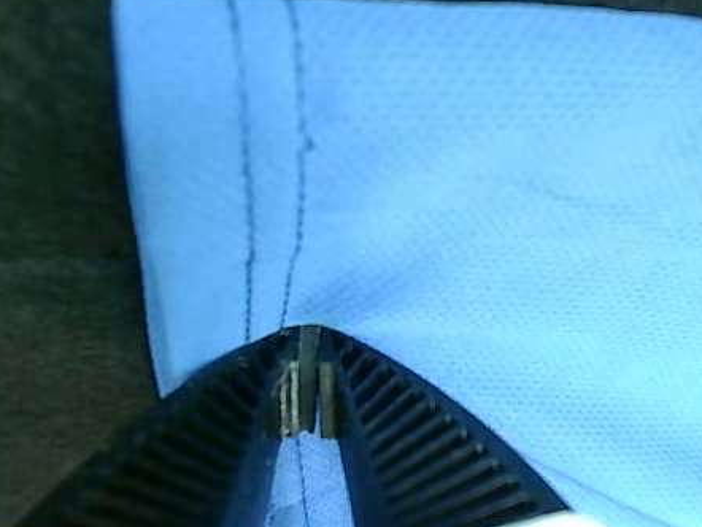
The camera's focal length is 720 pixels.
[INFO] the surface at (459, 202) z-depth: 116 millimetres
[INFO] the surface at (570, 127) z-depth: 110 millimetres
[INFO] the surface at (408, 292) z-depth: 121 millimetres
